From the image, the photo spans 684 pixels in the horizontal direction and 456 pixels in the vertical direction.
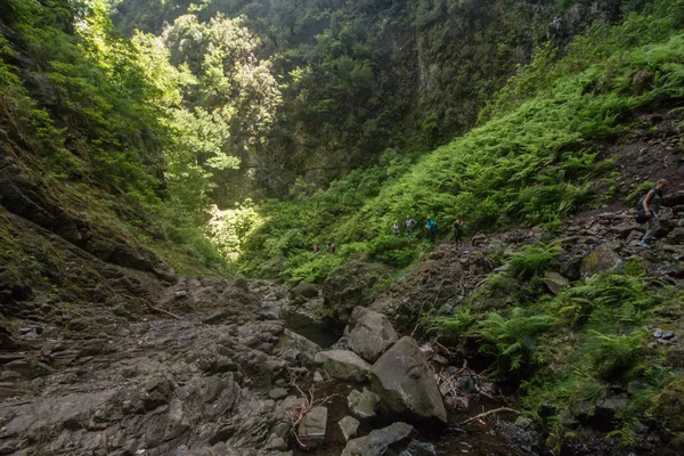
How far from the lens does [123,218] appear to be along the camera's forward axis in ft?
33.8

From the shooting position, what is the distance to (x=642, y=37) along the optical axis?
1194 cm

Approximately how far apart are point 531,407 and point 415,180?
11.0m

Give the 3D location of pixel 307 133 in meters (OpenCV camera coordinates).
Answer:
(-3.09, -8.35, 28.77)

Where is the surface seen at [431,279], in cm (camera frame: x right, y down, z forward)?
(265, 153, 959)

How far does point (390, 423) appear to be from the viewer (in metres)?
5.34

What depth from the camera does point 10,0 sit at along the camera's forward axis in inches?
374

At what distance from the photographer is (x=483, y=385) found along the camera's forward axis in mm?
6098

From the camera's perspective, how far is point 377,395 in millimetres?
5820

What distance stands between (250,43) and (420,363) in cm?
3351

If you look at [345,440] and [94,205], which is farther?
[94,205]

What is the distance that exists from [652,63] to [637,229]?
632 centimetres

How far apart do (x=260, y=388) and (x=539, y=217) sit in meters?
8.20

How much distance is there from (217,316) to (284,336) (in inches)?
73.3

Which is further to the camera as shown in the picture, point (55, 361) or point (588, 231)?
point (588, 231)

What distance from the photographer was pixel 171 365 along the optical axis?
5301mm

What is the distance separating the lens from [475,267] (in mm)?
8820

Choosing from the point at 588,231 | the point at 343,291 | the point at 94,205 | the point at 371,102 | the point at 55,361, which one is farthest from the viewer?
the point at 371,102

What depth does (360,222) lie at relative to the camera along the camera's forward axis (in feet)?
56.6

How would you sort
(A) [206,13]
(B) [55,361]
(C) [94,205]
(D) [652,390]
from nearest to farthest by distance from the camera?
(D) [652,390] → (B) [55,361] → (C) [94,205] → (A) [206,13]

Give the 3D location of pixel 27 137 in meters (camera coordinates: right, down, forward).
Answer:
(-7.58, -2.19, 7.82)

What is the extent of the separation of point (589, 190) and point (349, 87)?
904 inches

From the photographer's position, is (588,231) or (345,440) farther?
(588,231)
